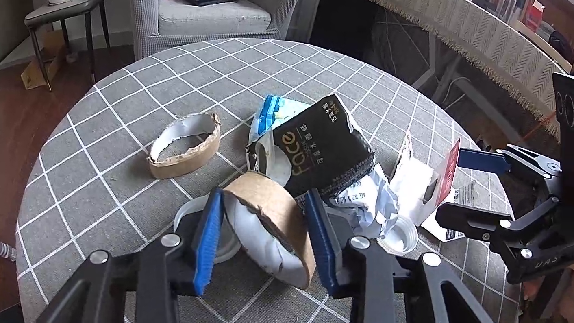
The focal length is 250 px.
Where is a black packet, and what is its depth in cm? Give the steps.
Pixel: (327, 153)
Edge pixels: (291, 169), (357, 129)
Span in pixels = √((357 - 291)² + (169 - 129)²) = 77 px
True span ≈ 4.4 cm
Distance from the camera = focal length · true span / span in pixels = 250 · 4.4 / 77 = 14.3 cm
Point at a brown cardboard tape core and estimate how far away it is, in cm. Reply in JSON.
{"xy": [194, 124], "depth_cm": 18.5}
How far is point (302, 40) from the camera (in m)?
1.553
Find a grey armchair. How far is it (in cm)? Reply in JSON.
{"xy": [163, 23], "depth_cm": 82.5}
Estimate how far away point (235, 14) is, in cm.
94.1
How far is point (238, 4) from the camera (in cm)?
104.7
